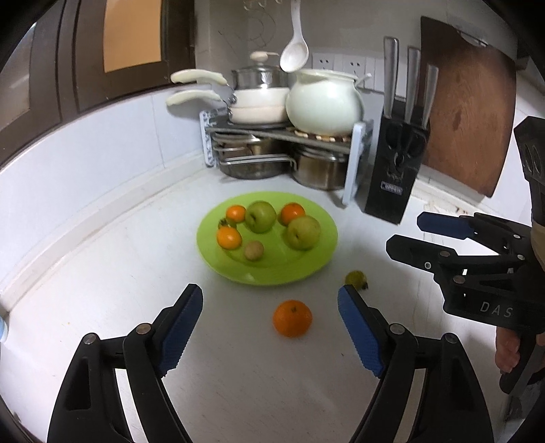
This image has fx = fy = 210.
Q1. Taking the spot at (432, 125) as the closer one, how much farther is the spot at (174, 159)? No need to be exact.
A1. 167 millimetres

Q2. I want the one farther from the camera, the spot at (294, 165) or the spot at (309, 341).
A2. The spot at (294, 165)

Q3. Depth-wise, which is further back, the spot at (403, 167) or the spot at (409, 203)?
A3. The spot at (409, 203)

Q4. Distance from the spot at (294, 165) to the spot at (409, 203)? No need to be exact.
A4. 300 millimetres

